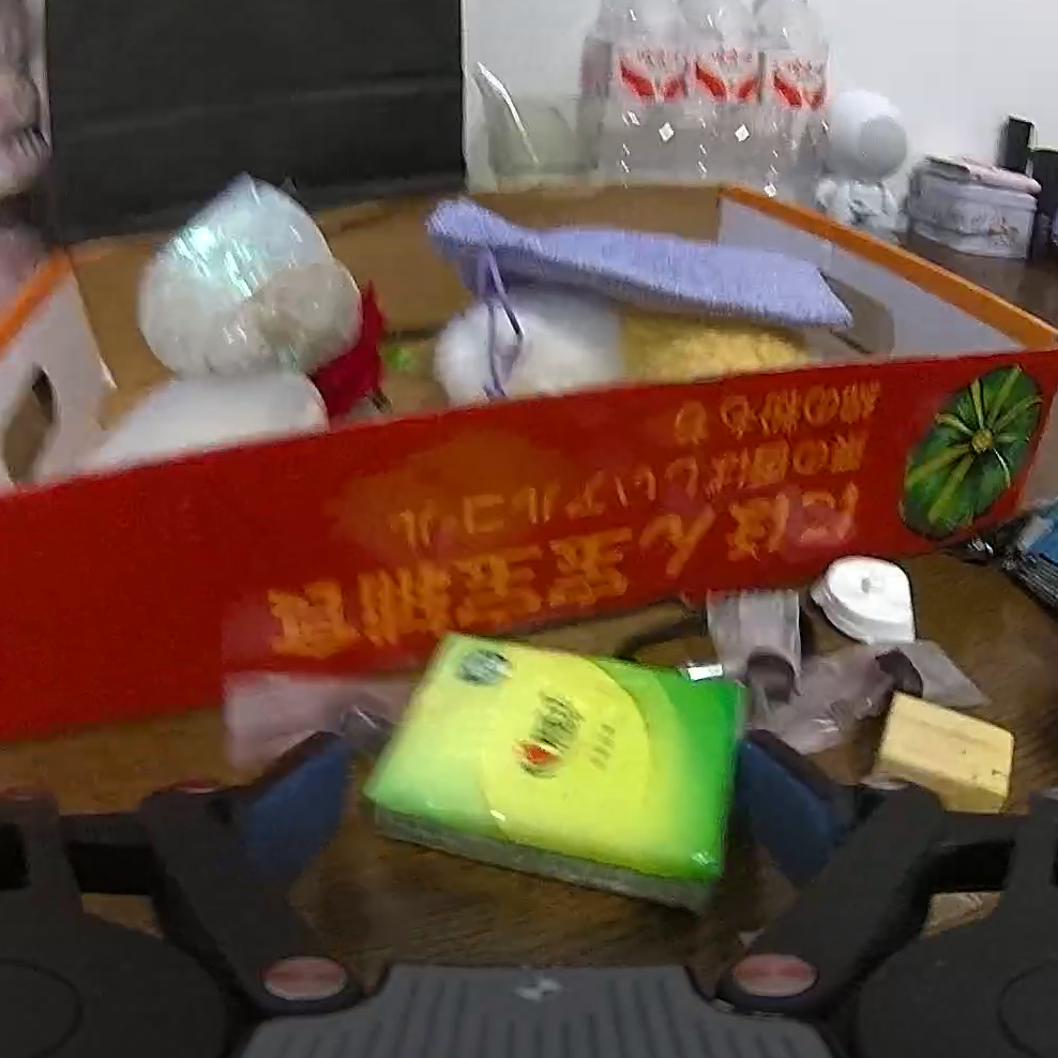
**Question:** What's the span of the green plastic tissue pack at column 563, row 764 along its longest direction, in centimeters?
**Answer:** Roughly 6.6 cm.

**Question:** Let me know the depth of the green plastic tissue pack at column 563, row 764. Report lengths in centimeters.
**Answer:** It's 14.5 cm away.

